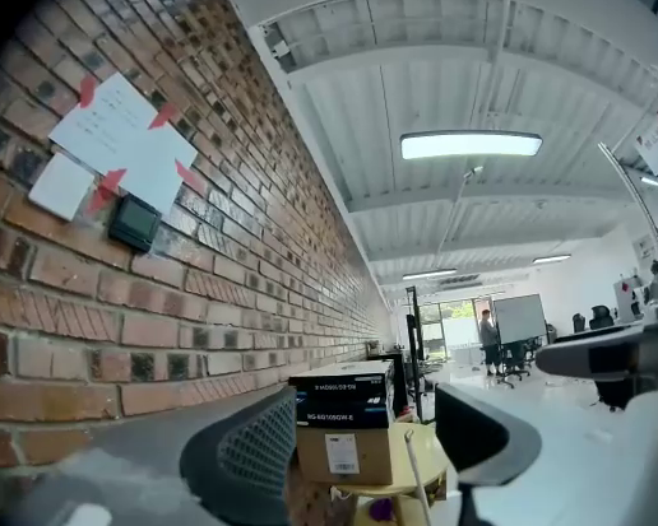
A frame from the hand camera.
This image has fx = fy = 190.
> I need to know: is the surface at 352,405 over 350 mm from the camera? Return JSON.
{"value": true}
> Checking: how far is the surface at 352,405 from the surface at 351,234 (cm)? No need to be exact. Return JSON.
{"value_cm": 195}
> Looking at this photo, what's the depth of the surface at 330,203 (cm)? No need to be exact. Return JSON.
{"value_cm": 165}
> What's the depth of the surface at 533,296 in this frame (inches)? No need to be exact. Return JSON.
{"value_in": 94}
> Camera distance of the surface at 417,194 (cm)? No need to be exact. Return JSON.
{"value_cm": 208}
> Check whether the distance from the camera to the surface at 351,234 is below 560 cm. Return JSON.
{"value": true}
